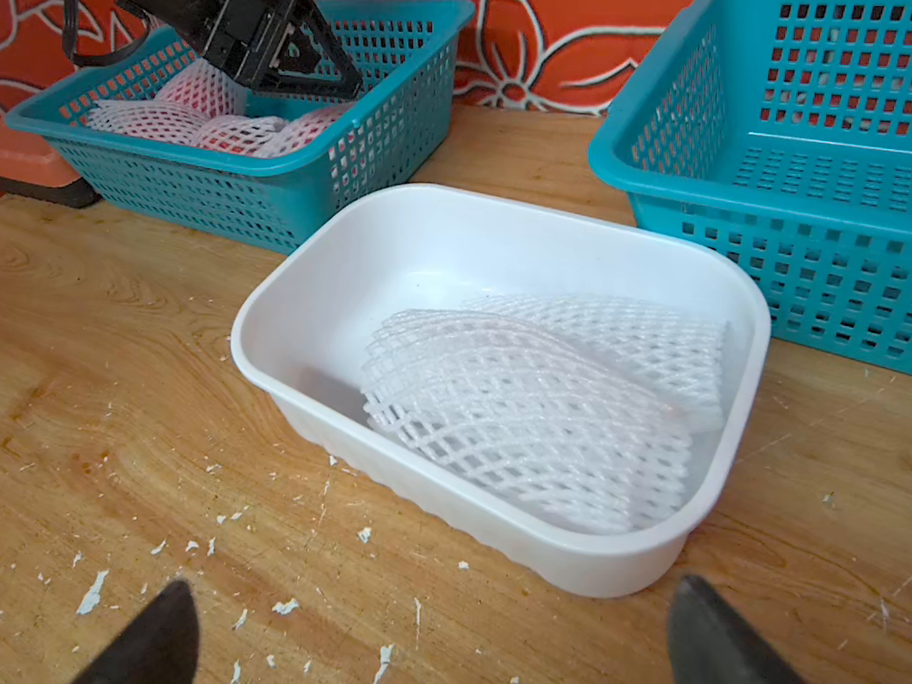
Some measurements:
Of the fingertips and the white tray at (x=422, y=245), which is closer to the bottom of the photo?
The fingertips

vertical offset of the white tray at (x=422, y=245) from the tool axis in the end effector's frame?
7.6 cm down

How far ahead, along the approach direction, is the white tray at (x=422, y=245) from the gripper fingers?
30.7 cm

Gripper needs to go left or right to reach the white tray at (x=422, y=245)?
Left

